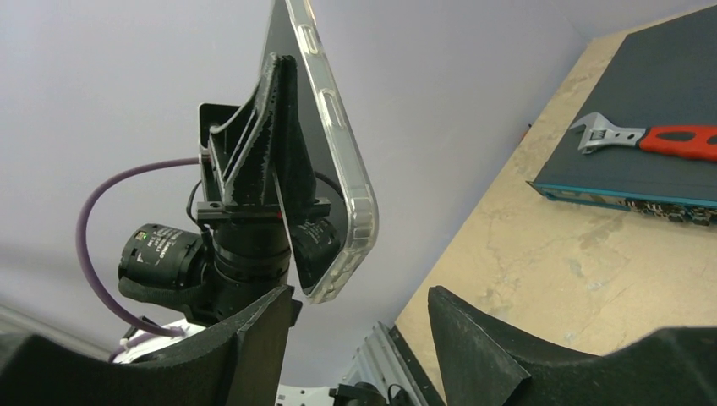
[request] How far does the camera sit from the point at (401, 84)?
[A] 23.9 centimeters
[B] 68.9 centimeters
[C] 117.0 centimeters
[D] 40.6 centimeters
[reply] [B] 68.9 centimeters
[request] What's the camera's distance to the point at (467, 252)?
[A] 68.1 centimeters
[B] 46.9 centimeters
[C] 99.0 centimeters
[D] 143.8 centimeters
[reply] [A] 68.1 centimeters
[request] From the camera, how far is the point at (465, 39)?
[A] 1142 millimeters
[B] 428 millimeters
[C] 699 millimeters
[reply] [C] 699 millimeters
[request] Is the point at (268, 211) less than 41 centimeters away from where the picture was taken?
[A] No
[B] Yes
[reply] [B] Yes
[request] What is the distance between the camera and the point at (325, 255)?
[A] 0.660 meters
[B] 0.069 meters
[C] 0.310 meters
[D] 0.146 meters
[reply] [D] 0.146 meters
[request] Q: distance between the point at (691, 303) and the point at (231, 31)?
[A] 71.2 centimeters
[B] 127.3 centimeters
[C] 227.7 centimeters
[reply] [A] 71.2 centimeters
